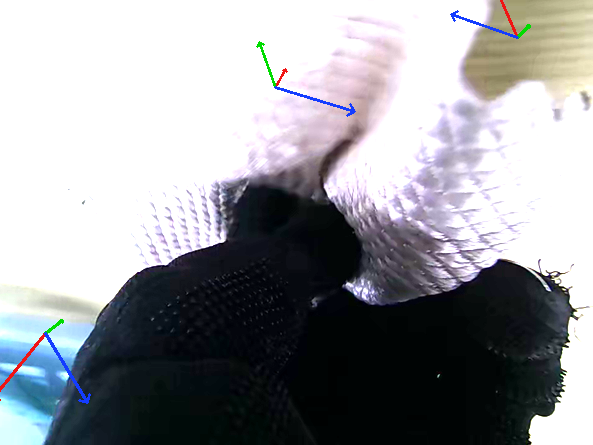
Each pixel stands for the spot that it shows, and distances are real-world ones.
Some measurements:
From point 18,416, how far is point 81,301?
around 2.3 inches
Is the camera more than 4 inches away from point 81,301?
yes
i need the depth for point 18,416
around 6.0 inches
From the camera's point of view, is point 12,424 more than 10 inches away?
no
